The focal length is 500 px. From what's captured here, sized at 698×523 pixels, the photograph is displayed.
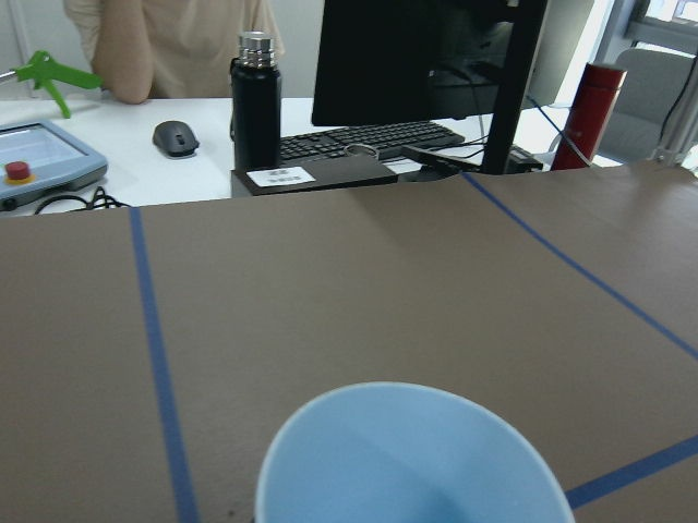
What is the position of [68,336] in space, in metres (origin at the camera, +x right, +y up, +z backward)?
(-0.195, -0.053, -0.349)

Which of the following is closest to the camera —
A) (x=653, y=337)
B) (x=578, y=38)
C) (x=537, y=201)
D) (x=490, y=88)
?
(x=653, y=337)

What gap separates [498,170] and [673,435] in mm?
492

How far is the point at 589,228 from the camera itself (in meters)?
0.586

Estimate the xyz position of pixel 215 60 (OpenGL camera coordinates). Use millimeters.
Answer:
(-305, 455, -1146)

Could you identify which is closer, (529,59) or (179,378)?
(179,378)

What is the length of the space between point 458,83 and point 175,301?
547 millimetres

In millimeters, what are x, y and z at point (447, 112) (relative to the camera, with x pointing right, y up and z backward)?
(150, 225, -769)

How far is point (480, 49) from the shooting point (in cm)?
72.9

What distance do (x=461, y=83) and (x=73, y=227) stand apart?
0.560 m

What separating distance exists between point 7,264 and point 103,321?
0.115m

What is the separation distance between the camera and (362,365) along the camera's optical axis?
358 millimetres

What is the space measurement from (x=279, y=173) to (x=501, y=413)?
452 millimetres

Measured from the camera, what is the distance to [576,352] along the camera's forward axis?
0.397 meters

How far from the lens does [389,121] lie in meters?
0.720

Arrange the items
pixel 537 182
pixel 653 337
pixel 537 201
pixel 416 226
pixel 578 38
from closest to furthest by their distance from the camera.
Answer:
pixel 653 337 → pixel 416 226 → pixel 537 201 → pixel 537 182 → pixel 578 38

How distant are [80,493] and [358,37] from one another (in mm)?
556

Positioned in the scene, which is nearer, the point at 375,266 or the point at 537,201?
the point at 375,266

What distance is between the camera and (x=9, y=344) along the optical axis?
336mm

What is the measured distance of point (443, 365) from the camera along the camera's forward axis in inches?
14.48

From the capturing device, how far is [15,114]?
0.902 meters

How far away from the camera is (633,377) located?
38.1 cm
